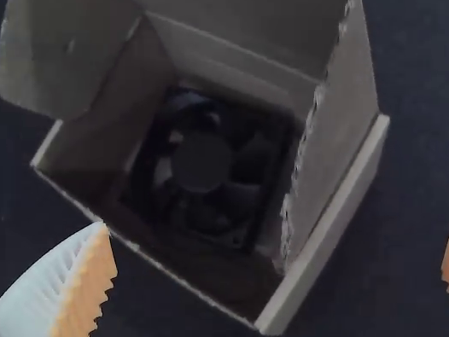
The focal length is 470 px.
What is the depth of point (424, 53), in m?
0.36
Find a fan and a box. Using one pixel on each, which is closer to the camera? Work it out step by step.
Fan: at (209, 157), depth ≈ 31.8 cm
Box: at (107, 26), depth ≈ 26.3 cm
Compare the depths: 26.3 < 31.8
Closer: box
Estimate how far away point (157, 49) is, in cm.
32.2
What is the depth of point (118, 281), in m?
0.32
